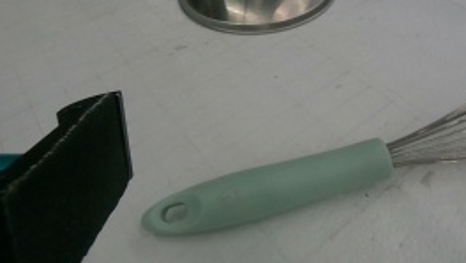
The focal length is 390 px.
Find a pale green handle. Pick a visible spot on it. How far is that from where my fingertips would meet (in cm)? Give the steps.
Where the fingertips would meet: pixel (298, 112), depth ~ 11.2 cm
Pale green handle: pixel (258, 191), depth ~ 18.4 cm
Forward = object depth - fingertip depth = 18.4 - 11.2 = 7.2 cm
Right of the fingertips ~ -1.3 cm
Down from the fingertips ~ 4.2 cm
Straight-line distance = sqrt(forward**2 + right**2 + down**2) = sqrt(7.2**2 + (-1.3)**2 + 4.2**2) = 8.4 cm
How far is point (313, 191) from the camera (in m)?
0.19
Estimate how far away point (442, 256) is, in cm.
17.6
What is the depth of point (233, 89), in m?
0.26
